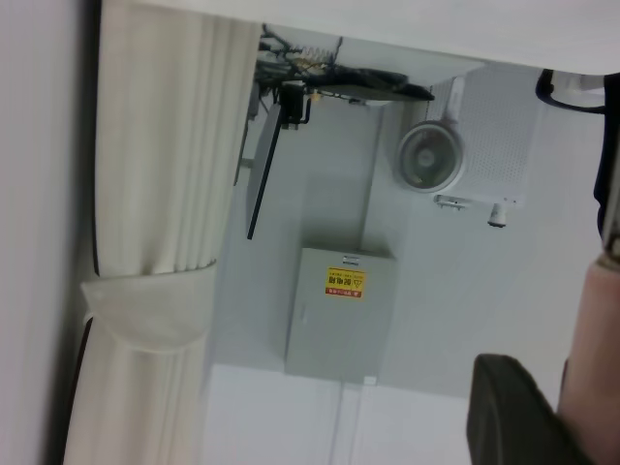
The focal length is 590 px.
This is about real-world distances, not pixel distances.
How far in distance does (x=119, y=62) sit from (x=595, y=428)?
2.061 ft

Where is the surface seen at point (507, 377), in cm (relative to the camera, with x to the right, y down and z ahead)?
(3.8, 2.6, 11.2)

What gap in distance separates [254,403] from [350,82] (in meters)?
2.002

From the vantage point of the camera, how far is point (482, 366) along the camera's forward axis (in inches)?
4.68

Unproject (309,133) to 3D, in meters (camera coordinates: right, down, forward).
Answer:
(0.023, -0.511, 2.880)

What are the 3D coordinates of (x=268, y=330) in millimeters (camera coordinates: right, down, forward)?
(-186, 483, 3046)

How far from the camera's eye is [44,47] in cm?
56.1

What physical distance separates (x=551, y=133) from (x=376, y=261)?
1.019 metres

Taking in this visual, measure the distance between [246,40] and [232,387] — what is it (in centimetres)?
259.1

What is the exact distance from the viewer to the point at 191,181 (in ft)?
2.368

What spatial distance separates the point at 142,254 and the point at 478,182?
6.753 feet

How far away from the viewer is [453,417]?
306.2cm

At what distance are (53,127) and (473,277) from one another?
8.491ft

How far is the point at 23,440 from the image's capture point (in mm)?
677

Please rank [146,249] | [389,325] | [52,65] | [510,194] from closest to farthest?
[52,65], [146,249], [510,194], [389,325]

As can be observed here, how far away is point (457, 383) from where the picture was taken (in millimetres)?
3027

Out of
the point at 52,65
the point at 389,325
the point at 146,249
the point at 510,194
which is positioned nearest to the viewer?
the point at 52,65

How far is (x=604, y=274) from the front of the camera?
112 millimetres

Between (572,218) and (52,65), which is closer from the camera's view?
(52,65)

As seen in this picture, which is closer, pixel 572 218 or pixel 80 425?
pixel 80 425

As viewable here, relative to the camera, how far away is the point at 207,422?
10.255 feet

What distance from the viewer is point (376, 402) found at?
3.067 meters
